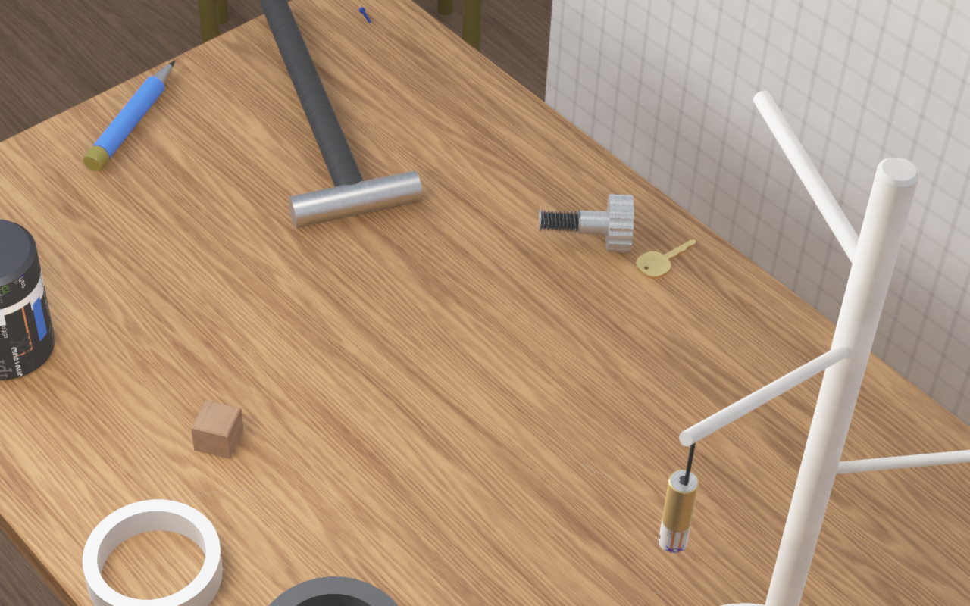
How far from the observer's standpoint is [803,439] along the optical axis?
1431mm

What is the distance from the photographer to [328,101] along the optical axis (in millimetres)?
1647

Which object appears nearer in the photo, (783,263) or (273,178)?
(273,178)

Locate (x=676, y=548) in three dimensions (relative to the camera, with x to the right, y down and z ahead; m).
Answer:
(0.094, 0.121, 0.921)

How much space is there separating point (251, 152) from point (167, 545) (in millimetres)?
419

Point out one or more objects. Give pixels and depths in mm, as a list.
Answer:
- key (659, 261): 1551 mm
- marker (126, 120): 1628 mm

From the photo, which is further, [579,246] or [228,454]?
[579,246]

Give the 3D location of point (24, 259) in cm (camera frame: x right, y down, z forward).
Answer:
(-34.1, -3.2, 138.1)

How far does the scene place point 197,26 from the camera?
313.8 cm

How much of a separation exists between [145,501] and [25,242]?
0.220m

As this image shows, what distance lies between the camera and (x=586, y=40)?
2.073m

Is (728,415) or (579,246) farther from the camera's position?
(579,246)

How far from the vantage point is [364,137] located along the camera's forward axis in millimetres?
1647

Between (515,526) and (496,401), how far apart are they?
11.9 centimetres

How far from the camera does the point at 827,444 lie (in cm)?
104.5

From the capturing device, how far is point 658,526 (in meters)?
1.371

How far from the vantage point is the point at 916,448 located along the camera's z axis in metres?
1.429

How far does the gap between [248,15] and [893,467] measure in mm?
2271
